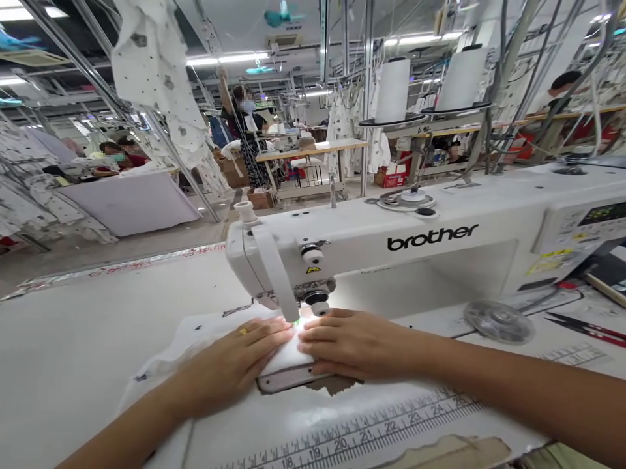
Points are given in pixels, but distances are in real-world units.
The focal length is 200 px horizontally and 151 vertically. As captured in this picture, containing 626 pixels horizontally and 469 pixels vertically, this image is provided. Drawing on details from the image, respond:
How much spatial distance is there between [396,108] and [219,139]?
7.00 meters

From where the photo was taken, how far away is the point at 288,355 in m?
0.25

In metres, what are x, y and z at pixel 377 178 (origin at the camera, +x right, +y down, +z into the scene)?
(0.894, -1.026, 2.829)

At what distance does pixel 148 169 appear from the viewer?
7.069 feet

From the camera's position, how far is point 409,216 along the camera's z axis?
0.18 meters

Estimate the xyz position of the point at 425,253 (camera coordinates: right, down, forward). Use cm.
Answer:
(11.0, 2.4, 20.1)

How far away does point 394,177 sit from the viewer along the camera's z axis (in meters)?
2.69

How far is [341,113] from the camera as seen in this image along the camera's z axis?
228.9 centimetres

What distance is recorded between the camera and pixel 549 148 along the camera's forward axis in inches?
123.11

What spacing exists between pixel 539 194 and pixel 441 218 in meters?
0.11

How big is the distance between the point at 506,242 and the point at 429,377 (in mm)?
204

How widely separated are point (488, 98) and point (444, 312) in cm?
52.3

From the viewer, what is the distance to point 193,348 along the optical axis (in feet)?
0.85

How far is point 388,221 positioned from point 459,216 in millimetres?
63

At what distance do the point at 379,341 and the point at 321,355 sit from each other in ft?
0.23

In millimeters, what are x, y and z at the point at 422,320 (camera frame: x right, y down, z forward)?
(154, 159, 289)

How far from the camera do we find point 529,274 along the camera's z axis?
10.96 inches

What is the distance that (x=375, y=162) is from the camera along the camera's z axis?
245.0 cm
